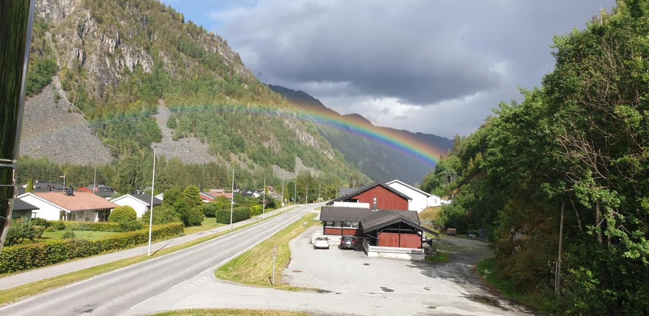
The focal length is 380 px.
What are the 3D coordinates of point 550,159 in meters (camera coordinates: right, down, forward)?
(11.79, 0.07, 19.77)

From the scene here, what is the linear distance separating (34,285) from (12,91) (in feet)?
85.8

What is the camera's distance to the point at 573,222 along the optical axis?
21.3 m

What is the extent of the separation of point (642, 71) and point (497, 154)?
27289mm

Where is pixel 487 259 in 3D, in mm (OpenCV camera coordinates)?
(15098, 9416, 35062)

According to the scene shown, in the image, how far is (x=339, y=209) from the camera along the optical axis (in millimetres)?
51625

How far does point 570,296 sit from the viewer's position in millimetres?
17672

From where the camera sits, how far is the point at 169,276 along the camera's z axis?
25422 mm

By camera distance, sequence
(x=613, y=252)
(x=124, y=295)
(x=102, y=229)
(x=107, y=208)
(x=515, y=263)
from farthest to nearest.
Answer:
(x=107, y=208) → (x=102, y=229) → (x=515, y=263) → (x=124, y=295) → (x=613, y=252)

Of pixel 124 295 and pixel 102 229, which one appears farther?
pixel 102 229

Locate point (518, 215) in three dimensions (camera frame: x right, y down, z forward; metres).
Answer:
(14.76, 4.34, 28.81)

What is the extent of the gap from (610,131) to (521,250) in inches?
485

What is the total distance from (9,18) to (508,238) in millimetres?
32359

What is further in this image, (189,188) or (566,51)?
(189,188)

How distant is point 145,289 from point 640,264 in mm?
23729

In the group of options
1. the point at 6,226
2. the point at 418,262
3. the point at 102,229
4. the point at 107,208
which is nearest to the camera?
the point at 6,226

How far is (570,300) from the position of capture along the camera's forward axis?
693 inches

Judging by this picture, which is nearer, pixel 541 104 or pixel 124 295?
pixel 124 295

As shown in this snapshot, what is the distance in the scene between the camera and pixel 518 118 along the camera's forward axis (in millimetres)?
34312

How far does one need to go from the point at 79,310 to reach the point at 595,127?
2437 centimetres

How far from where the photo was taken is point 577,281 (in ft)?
55.3

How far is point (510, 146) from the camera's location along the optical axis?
3120cm

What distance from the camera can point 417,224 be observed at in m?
37.6
